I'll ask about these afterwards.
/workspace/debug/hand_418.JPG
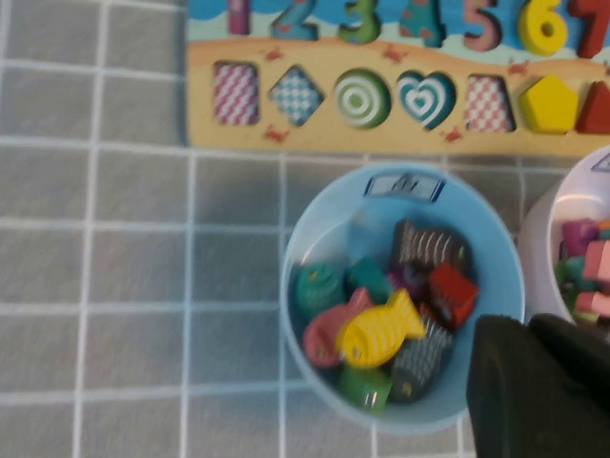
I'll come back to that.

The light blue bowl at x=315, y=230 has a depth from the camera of 29.9 centimeters.
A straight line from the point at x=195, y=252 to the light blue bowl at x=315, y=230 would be 6.6 centimeters long.
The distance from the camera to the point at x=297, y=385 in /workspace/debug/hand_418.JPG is 30.7 centimeters.
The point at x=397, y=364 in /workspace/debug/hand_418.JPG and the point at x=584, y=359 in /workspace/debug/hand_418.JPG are 19.0 centimeters apart.
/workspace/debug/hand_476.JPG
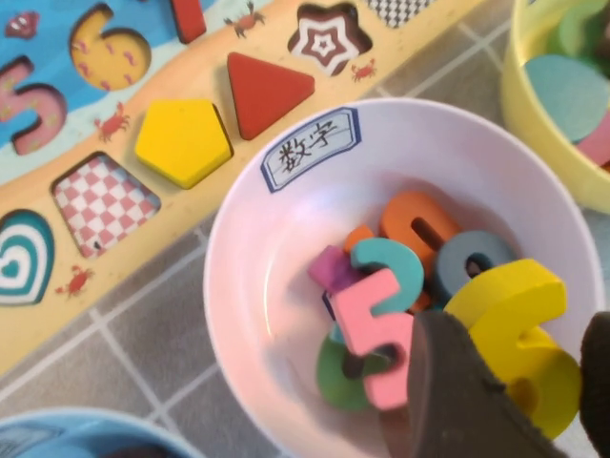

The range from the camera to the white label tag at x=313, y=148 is 20.3 centimeters.
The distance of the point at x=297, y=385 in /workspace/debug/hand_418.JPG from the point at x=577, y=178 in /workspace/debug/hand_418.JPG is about 19.4 centimeters.
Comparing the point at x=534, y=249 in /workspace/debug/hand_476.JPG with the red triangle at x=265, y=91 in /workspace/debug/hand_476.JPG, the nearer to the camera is the point at x=534, y=249 in /workspace/debug/hand_476.JPG.
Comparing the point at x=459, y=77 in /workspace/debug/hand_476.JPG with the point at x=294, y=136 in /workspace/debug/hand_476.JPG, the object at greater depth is the point at x=459, y=77 in /workspace/debug/hand_476.JPG.
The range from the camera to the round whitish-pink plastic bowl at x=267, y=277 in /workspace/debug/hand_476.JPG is 22.0 centimeters.
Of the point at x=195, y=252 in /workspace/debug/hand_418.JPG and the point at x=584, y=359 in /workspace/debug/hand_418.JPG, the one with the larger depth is the point at x=195, y=252 in /workspace/debug/hand_418.JPG.
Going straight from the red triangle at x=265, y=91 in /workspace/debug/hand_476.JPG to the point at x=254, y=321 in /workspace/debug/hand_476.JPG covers 9.4 centimeters.
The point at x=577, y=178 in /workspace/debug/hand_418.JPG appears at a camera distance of 32.8 centimeters.
